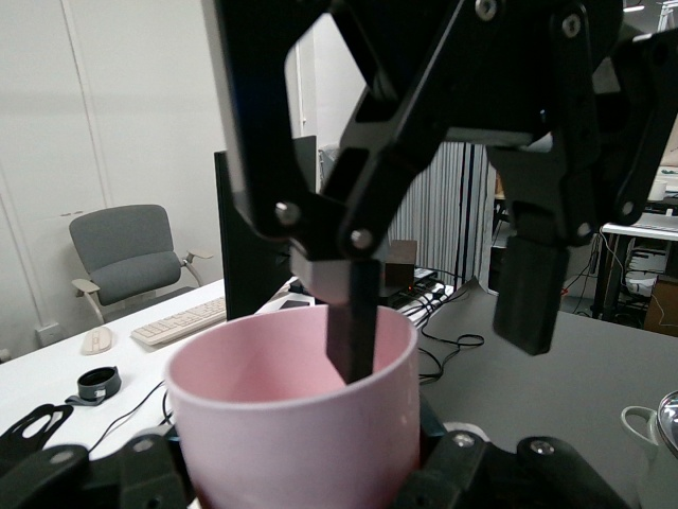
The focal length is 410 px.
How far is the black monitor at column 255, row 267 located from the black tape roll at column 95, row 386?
38.7cm.

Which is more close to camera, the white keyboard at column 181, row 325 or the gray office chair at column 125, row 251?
The white keyboard.

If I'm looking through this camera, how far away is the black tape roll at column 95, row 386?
79.4cm.

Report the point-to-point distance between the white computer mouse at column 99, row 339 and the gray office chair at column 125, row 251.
110.7cm.

